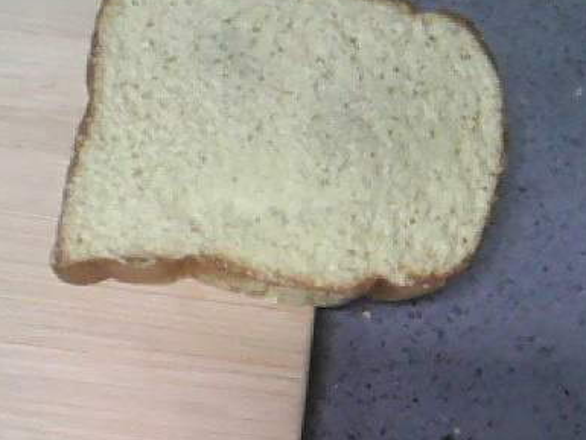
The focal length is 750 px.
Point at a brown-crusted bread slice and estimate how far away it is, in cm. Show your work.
Location: (289, 140)
Opposite edges: (83, 121), (501, 159)
Apparent span = √((501 - 83)² + (159 - 121)²) = 420 px
True span ≈ 13.9 cm
Distance = focal length · true span / apparent span = 750 · 13.9 / 420 = 24.8 cm
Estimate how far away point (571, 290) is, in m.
0.273
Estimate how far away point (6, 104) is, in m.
0.267
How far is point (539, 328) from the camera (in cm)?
26.9
